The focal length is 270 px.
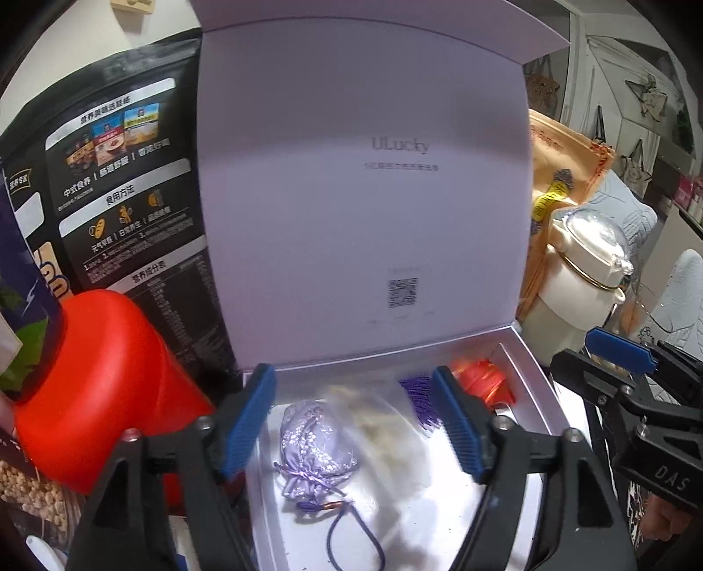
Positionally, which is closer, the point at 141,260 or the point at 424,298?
the point at 141,260

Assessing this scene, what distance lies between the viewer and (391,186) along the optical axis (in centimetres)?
14.0

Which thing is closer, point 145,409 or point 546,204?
point 145,409

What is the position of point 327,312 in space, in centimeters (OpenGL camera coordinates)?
(-1.4, -0.9, -16.2)

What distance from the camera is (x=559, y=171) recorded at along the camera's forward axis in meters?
0.15

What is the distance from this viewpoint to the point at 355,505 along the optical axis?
0.15 m

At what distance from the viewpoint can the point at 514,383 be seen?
198 mm

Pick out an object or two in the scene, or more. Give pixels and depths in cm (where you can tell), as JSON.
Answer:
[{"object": "clear bag", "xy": [387, 428]}, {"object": "lilac pouch", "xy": [314, 444], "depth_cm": 15.6}, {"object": "open box", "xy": [523, 352], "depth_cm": 19.0}]

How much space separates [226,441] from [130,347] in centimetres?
5.1

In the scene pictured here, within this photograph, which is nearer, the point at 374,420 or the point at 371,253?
the point at 371,253

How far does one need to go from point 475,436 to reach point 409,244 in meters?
0.11

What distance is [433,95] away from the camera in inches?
4.77

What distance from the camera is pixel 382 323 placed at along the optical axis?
0.570 feet

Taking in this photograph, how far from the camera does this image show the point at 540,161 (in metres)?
0.16

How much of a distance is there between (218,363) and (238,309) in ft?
0.23

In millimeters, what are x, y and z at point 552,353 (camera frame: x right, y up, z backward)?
(205, -57, -212)

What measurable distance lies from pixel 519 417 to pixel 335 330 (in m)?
0.18

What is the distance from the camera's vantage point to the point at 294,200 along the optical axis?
0.13 meters
